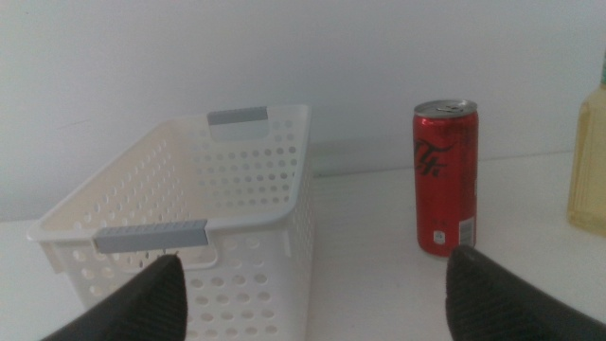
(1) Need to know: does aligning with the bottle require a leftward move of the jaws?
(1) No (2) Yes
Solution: 1
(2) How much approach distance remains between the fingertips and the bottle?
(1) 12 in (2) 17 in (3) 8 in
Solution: 1
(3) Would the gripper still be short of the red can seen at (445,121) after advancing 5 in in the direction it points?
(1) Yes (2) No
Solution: 1
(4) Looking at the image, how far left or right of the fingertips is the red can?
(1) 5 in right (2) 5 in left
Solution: 1
